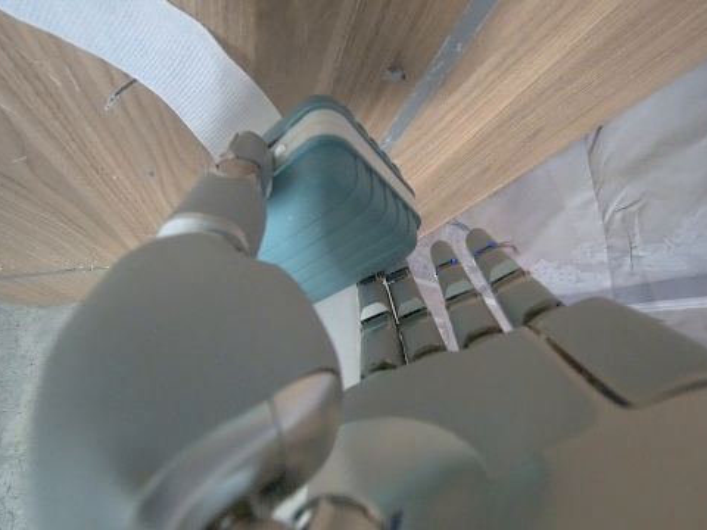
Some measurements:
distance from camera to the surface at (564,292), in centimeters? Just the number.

41.8

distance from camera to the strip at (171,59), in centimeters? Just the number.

19.5

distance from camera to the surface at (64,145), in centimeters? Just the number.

24.9

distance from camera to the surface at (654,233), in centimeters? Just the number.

31.7

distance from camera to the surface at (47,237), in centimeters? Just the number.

38.5

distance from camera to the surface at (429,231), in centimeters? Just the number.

69.2

